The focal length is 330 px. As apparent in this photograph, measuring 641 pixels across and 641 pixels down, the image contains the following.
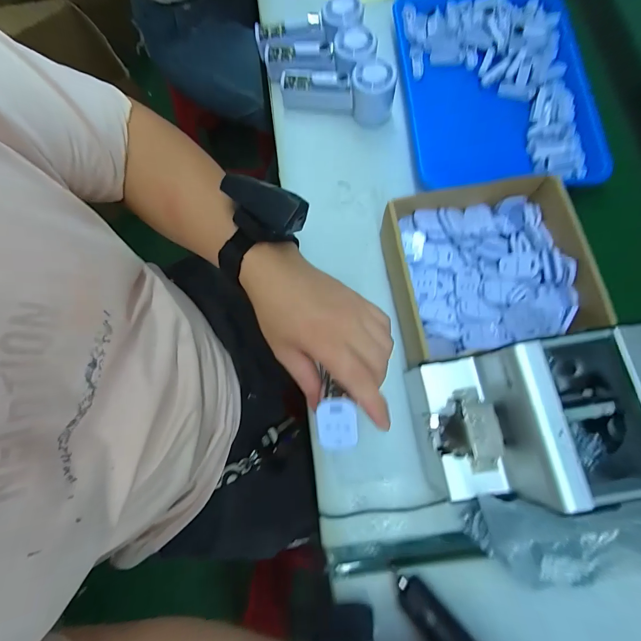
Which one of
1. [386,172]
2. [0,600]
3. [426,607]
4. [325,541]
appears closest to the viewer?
[0,600]

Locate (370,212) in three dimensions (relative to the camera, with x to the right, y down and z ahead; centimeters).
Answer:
(6.3, -13.8, 42.5)

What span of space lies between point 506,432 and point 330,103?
0.460 metres

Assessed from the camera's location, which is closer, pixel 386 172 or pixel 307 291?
pixel 307 291

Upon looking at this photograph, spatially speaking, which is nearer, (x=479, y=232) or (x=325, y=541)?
(x=325, y=541)

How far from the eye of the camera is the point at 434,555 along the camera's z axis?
0.359 m

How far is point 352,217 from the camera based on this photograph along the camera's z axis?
434 mm

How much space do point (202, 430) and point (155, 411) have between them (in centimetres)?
7.7

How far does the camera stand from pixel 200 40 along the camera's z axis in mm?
735

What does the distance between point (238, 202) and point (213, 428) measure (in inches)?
10.14

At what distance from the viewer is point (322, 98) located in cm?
45.6

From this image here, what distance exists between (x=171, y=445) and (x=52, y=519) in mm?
102

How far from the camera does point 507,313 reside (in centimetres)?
37.7

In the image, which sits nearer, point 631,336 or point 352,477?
point 631,336

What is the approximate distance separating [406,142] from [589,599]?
2.230ft

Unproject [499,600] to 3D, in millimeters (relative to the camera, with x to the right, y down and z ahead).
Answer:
(247, 388, 460)

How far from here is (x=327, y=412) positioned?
23.9 cm

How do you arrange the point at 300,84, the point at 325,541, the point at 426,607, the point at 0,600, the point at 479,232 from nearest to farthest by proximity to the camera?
the point at 0,600, the point at 426,607, the point at 325,541, the point at 479,232, the point at 300,84

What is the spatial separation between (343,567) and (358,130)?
0.560 m

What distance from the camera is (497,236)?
41.0cm

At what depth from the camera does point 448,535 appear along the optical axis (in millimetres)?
359

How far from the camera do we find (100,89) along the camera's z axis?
0.286 m

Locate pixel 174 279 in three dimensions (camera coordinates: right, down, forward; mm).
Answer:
(-175, -50, 400)
